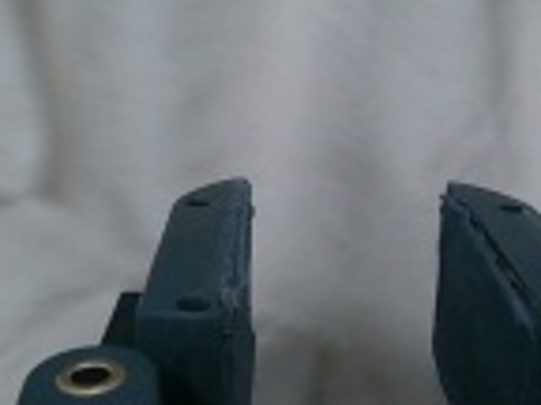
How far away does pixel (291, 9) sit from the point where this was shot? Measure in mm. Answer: Looks like 201mm.
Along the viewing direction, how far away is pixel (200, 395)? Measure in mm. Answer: Estimated at 77mm.
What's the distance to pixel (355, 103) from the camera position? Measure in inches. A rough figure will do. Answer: About 7in.
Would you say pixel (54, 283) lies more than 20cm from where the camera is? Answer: No
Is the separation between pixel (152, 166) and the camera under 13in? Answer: Yes
